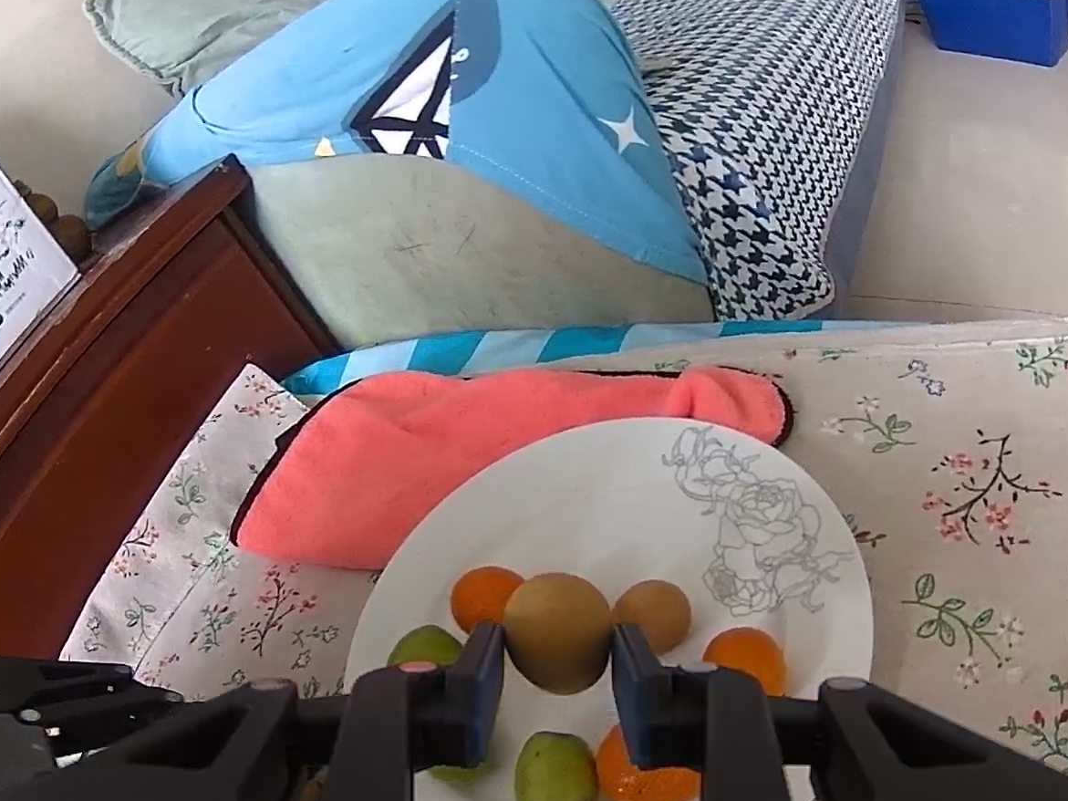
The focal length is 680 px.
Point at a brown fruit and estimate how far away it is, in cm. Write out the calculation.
Position in the image: (554, 619)
Edge pixels: (548, 691), (563, 573)
Span in the image = √((563 − 548)² + (691 − 573)²) = 119 px
Real span ≈ 2.6 cm
Distance from the camera = focal length × real span / span in the image = 680 × 2.6 / 119 = 14.9 cm
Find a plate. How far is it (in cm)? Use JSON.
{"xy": [620, 504], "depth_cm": 28.5}
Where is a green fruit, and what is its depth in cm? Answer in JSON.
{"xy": [554, 780], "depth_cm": 19.3}
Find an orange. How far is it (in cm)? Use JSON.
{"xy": [646, 792], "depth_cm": 18.3}
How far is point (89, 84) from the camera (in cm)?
57.2
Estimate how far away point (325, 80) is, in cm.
33.3
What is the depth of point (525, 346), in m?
0.424
